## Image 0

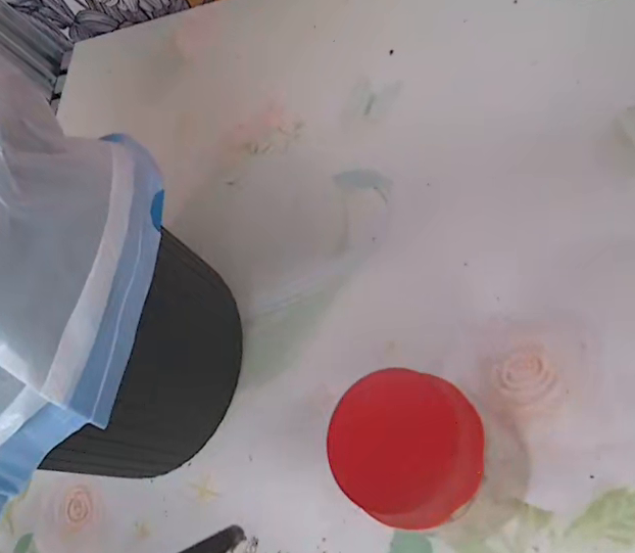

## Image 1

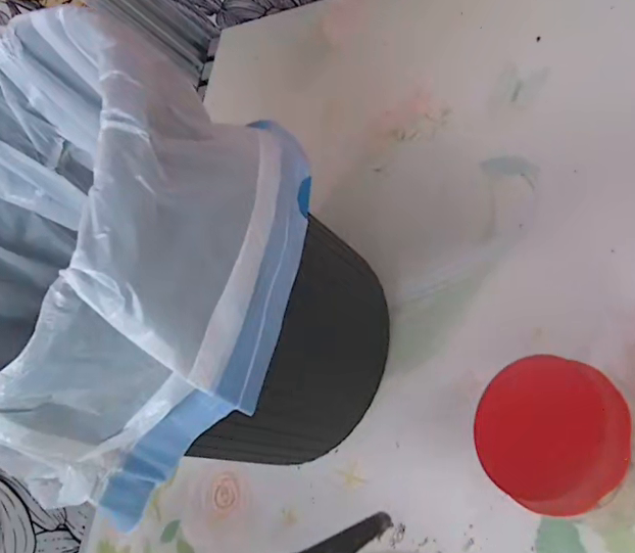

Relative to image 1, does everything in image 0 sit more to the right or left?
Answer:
left
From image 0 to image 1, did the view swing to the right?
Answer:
no
